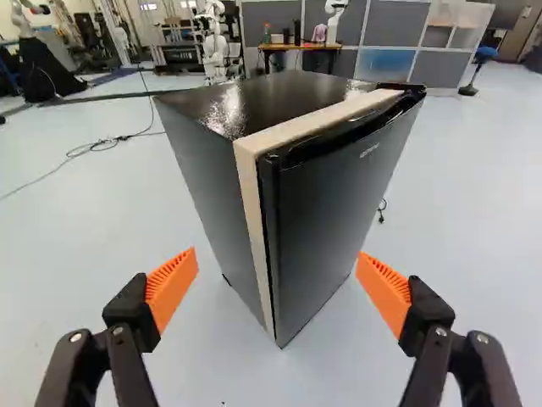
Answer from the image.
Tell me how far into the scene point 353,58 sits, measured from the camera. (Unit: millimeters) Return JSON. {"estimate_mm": 3083}
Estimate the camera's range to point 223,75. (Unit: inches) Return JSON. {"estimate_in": 97}
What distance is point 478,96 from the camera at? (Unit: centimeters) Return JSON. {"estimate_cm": 337}
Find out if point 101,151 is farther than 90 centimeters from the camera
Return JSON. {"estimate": true}
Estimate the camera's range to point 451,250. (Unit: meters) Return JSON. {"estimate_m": 1.10}
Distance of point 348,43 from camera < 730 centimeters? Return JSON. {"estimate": true}
